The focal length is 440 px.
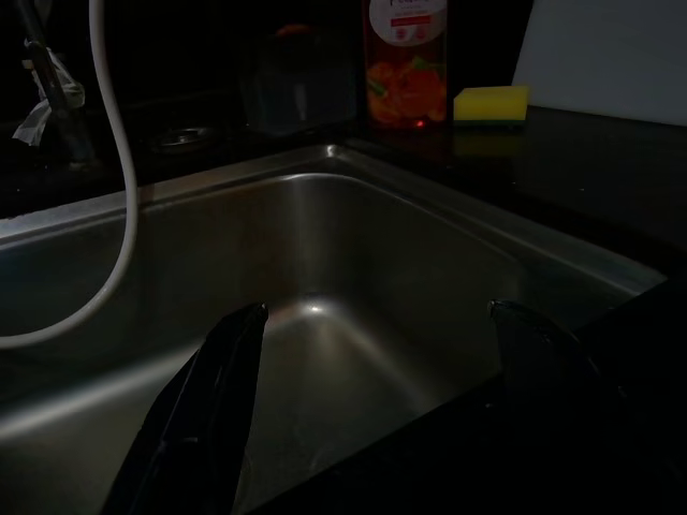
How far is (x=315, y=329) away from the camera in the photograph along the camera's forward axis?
49.7cm

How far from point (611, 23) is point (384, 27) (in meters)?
0.23

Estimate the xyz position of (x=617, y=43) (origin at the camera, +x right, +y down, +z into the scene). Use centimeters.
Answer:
(27.6, -20.8, 42.8)

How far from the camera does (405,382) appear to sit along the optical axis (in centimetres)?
41.3

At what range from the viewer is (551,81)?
0.48 m

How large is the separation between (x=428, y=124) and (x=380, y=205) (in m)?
0.12

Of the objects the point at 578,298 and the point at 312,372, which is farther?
the point at 312,372

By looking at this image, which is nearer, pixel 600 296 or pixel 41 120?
pixel 600 296

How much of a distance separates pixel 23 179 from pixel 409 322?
402mm

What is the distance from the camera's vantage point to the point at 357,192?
0.43 meters

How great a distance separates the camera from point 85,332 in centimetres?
41.8

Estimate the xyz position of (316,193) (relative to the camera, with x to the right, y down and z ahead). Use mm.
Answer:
(-28, -64, 472)

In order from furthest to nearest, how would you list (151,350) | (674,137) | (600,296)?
1. (151,350)
2. (674,137)
3. (600,296)

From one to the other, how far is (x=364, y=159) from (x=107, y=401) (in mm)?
352

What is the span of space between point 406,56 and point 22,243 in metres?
0.40

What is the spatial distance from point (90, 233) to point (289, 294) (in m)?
0.21

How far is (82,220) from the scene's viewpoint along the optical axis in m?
0.40

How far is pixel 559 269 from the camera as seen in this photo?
0.858 feet

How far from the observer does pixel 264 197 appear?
0.47 metres

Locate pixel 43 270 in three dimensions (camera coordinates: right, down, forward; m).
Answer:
(-0.272, 0.017, 0.394)

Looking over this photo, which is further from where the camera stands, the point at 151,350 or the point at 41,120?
the point at 151,350

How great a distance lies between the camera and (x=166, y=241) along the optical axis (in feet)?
1.42

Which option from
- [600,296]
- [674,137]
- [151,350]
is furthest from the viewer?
[151,350]
